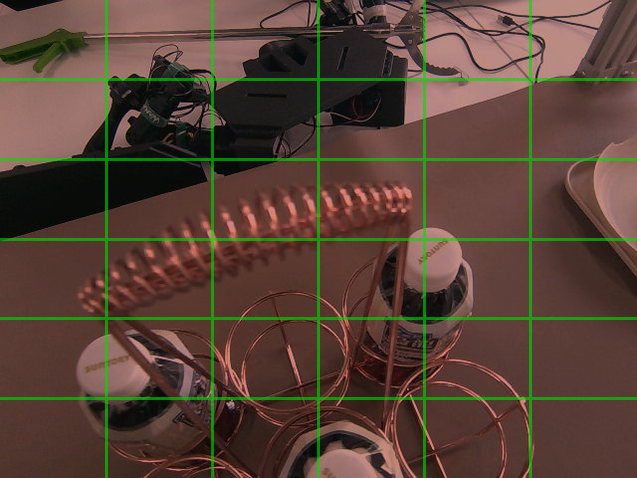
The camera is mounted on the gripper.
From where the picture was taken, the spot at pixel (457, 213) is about 50.7 cm away.
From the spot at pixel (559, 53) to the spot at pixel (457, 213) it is 49.3 cm.
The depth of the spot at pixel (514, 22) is 84.8 cm.
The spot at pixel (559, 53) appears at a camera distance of 80.0 cm.
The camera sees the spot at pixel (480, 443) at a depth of 38.6 cm.
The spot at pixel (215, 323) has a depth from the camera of 45.4 cm.
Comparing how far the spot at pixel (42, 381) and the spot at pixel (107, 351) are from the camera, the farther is the spot at pixel (42, 381).
